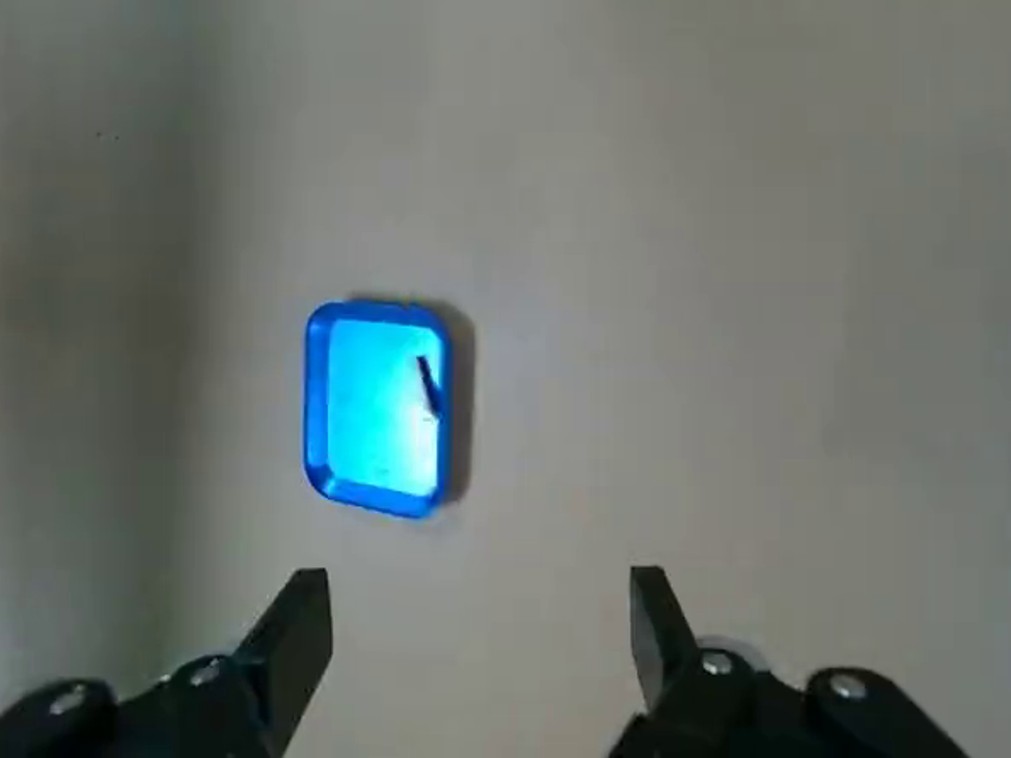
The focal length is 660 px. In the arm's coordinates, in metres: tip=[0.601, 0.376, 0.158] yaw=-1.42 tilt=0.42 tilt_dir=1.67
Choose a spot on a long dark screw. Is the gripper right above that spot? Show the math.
Long dark screw: at (429, 388)
Going straight down, the gripper lands at: (643, 443)
Error right in the picture ≈ -0.107 m
Error up in the picture ≈ 0.020 m
Picture right, in the arm's axes = (cos(yaw), sin(yaw)) = (cos(-1.42), sin(-1.42)) = (0.150, -0.989)
Picture up, in the arm's axes = (-sin(yaw), cos(yaw)) = (0.989, 0.150)
Move = error right × picture right + error up × picture up = -0.107 × (0.150, -0.989) + 0.020 × (0.989, 0.150) = (0.004, 0.109) m
New position = tip + move = (0.601, 0.376) + (0.004, 0.109) = (0.605, 0.485) m
Distance to move = √(0.004² + 0.109²) = 0.109 m
Lined up (within 0.02 m)? 0.109 ≥ 0.02, so no
